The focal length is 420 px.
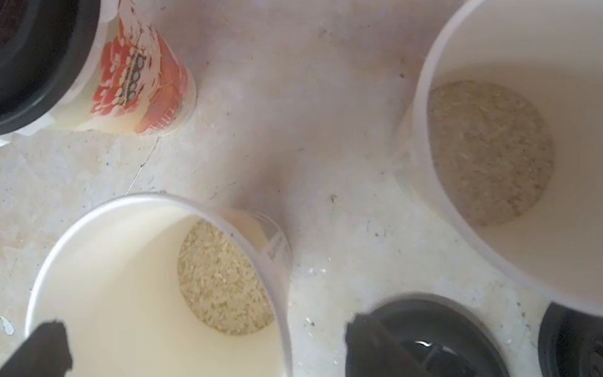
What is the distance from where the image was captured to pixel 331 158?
0.986ft

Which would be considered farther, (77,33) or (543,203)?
(543,203)

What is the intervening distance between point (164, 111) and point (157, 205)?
12.3 centimetres

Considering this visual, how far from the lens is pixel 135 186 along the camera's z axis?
30.6 centimetres

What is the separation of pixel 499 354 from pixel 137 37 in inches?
10.39

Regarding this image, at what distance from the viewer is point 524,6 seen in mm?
144

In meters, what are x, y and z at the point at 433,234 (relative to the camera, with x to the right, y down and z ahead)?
(0.078, 0.024, 0.299)

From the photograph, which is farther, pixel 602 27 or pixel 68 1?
pixel 602 27

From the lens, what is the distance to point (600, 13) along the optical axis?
14.6cm

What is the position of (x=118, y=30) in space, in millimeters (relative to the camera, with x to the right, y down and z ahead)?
(-77, -62, 159)

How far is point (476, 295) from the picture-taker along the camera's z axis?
29.9cm

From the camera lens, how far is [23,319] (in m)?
0.310

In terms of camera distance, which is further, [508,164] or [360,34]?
[360,34]

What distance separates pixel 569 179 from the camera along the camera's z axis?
0.220 metres

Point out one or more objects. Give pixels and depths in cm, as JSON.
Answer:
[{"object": "lidded milk tea cup", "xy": [137, 75], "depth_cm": 18.9}]

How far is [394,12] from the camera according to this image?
29.8 cm

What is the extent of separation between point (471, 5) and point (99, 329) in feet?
0.554

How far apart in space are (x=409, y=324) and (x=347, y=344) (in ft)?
0.618
